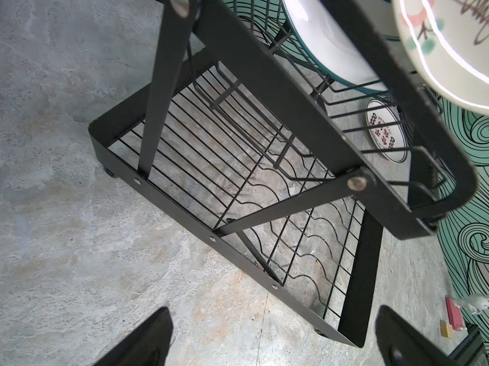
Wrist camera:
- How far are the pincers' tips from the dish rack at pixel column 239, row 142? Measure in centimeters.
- 30 centimeters in a straight line.
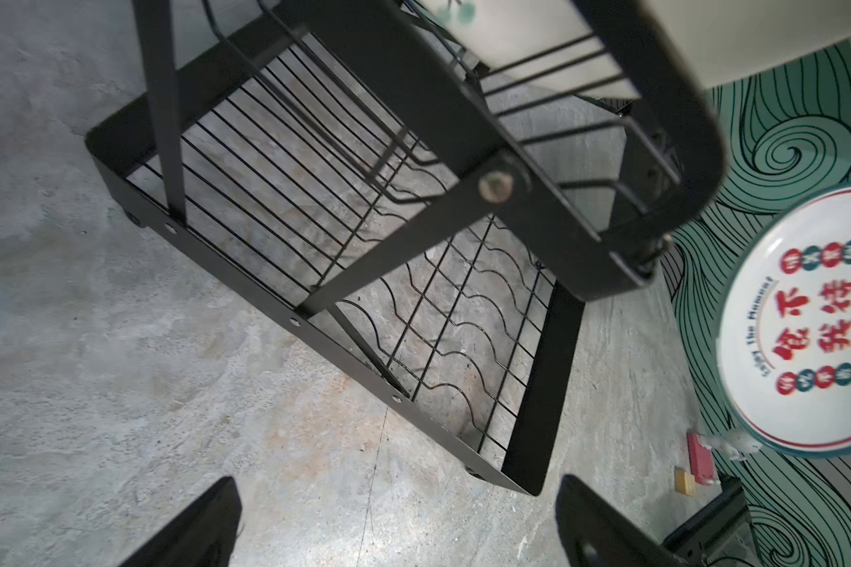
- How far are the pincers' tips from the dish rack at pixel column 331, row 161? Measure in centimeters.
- 31 centimeters in a straight line.
